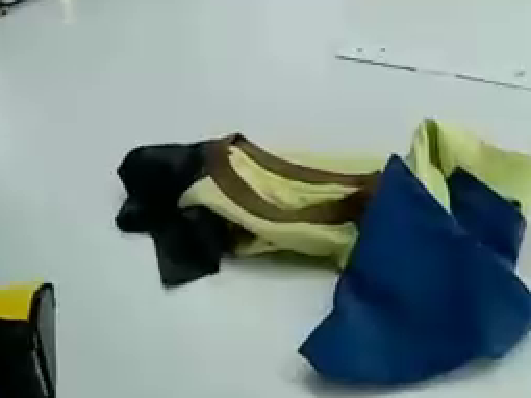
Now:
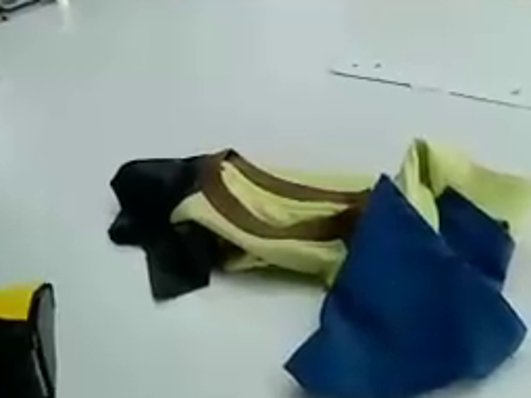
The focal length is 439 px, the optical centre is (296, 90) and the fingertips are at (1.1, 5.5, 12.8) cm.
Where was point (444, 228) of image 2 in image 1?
[455, 208]
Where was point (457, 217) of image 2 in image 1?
[467, 197]
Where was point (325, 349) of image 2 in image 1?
[339, 331]
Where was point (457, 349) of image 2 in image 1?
[471, 328]
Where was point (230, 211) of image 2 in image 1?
[238, 195]
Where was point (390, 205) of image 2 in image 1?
[401, 185]
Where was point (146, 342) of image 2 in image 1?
[155, 329]
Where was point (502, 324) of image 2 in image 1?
[517, 303]
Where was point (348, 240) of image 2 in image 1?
[359, 222]
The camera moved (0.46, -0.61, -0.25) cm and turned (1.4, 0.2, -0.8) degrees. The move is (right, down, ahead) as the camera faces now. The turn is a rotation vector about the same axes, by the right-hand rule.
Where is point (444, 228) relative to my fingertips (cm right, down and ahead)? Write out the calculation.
Match in image 1: (455, 208)
Lens distortion: too large to triangulate
Depth ≈ 28.1 cm
Right of the camera ≈ 10.3 cm
Down from the camera ≈ 9.6 cm
From the fingertips = (right, down, depth) - fingertips = (10.3, 9.6, 28.1) - (1.1, 5.5, 12.8) = (9.2, 4.1, 15.3) cm
If I closed now, would that point be between the fingertips? no
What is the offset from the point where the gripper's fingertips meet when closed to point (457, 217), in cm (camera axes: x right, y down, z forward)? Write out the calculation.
Match in image 1: (467, 197)
Lens distortion: too large to triangulate
Depth ≈ 28.2 cm
Right of the camera ≈ 11.2 cm
Down from the camera ≈ 8.9 cm
From the fingertips = (right, down, depth) - fingertips = (11.2, 8.9, 28.2) - (1.1, 5.5, 12.8) = (10.1, 3.4, 15.4) cm
If I closed now, would that point be between the fingertips? no
